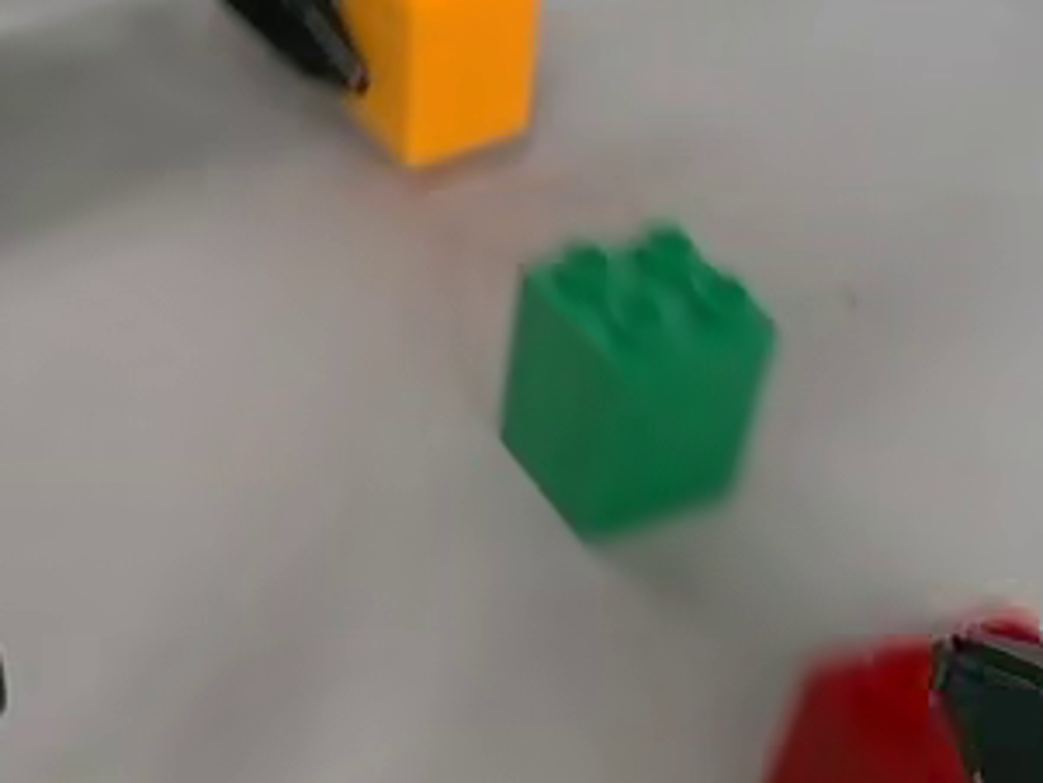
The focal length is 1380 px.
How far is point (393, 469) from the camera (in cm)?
25.4
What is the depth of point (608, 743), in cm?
21.0
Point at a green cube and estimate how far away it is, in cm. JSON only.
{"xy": [642, 351], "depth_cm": 22.0}
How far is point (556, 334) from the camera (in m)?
0.231
